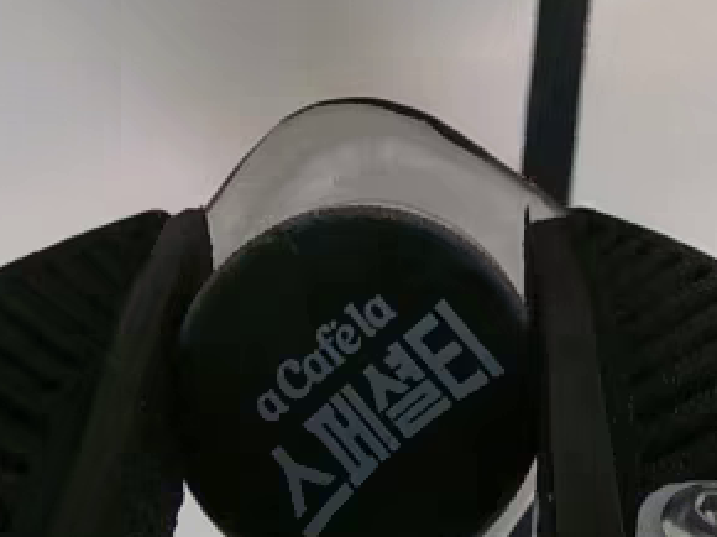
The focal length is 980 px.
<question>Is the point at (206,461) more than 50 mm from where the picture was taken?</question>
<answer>yep</answer>
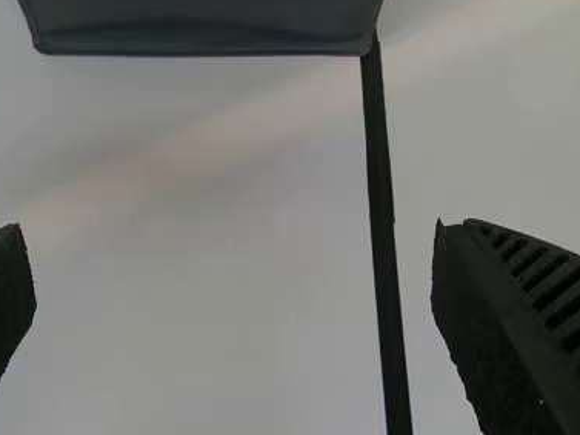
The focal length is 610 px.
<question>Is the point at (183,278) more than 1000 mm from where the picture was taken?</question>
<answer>nope</answer>
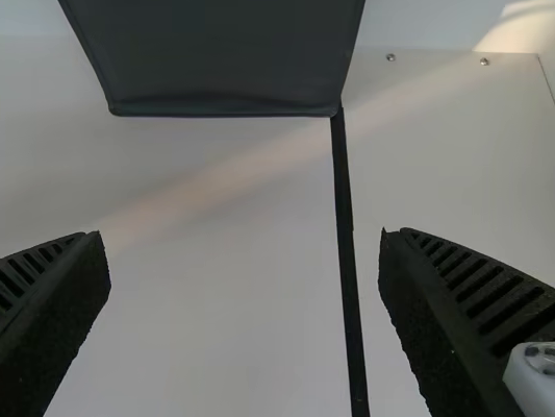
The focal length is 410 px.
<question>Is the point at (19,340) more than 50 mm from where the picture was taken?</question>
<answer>yep</answer>
